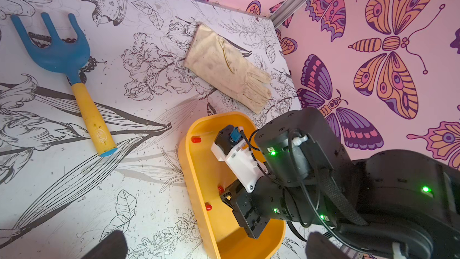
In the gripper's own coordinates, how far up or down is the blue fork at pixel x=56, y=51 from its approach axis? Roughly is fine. About 7 centimeters up.
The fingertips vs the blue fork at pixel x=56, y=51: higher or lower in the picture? In the picture, the fingertips appear lower than the blue fork at pixel x=56, y=51.
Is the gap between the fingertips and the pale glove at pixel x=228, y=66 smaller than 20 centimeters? no
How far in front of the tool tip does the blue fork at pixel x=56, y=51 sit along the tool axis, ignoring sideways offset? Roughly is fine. 22 centimeters more.
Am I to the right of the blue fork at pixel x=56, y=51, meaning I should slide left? yes
